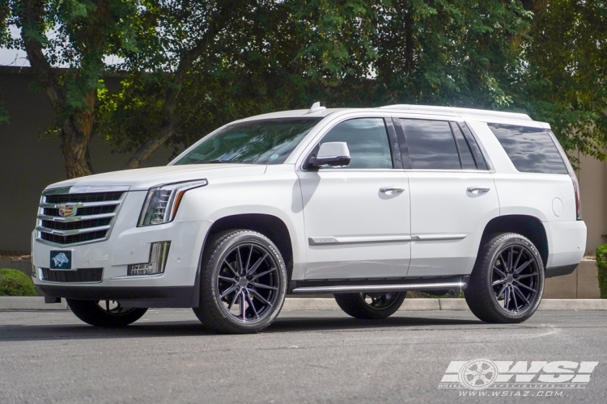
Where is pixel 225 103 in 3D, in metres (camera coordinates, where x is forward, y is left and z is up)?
(18.42, 1.49, 1.89)

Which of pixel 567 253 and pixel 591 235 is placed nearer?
pixel 567 253

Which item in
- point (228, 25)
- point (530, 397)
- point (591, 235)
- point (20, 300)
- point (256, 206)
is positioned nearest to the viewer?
point (530, 397)

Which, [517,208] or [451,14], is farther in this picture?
[451,14]

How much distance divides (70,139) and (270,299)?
1082 cm

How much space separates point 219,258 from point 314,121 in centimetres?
182

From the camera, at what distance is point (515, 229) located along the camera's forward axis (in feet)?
32.2

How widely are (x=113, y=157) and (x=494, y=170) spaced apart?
1446 centimetres

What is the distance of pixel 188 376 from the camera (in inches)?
219

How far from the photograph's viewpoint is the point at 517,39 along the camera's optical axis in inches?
728

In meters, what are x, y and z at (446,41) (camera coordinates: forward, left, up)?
(15.92, -2.36, 2.65)

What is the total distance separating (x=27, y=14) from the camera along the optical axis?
15.5 metres

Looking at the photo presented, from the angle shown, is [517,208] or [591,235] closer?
[517,208]

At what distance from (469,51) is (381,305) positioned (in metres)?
7.34

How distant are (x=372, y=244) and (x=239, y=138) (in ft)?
5.32

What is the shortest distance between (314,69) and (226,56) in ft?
11.1

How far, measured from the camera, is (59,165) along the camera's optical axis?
2253cm

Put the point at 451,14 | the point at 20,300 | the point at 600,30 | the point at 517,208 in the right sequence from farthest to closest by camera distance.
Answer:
1. the point at 600,30
2. the point at 451,14
3. the point at 20,300
4. the point at 517,208

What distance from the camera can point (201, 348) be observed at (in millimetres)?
6723

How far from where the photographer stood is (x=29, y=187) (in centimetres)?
2256

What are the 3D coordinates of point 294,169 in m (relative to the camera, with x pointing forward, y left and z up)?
(8.11, 0.08, 0.28)

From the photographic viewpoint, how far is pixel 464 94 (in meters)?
17.0

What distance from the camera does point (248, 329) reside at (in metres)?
7.71
